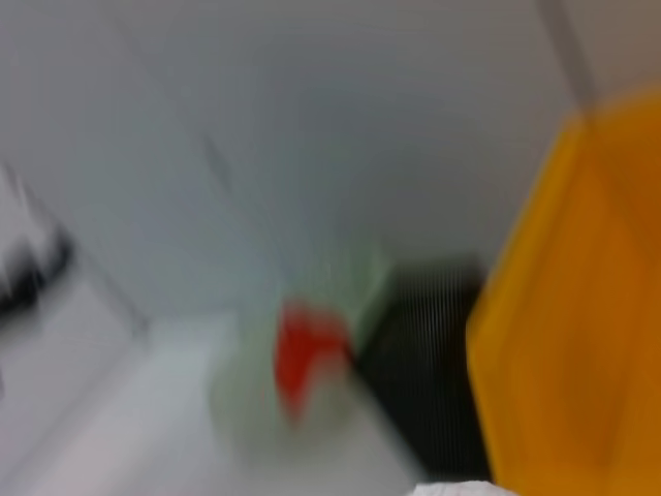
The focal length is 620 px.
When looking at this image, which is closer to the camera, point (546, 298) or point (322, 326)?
point (546, 298)

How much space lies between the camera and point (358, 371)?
38.3cm

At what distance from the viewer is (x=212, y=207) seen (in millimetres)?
741

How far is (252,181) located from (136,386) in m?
0.370

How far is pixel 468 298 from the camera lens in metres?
0.366

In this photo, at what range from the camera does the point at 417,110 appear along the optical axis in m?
0.511

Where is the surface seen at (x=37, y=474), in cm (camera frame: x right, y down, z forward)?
(-39.0, 29.4, 82.2)

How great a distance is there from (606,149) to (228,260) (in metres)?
0.505

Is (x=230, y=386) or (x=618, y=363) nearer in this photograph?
(x=618, y=363)

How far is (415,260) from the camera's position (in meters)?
0.629

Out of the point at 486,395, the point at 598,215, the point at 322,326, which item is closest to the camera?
the point at 486,395

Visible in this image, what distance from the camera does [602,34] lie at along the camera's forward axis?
40.5cm

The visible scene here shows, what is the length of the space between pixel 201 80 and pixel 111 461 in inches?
17.46

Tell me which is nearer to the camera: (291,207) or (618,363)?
(618,363)

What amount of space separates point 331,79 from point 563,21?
19.6 centimetres

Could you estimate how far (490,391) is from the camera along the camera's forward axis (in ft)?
0.998

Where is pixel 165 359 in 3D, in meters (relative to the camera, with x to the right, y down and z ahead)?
(-0.241, 0.154, 0.881)

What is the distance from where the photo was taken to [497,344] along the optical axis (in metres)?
0.305

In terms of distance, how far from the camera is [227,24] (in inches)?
21.71

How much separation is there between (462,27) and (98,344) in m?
0.776

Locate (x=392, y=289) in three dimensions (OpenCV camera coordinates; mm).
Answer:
(38, 27, 423)

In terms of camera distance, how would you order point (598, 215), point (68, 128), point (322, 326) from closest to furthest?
point (598, 215)
point (322, 326)
point (68, 128)

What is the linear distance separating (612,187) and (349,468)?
27.6 cm
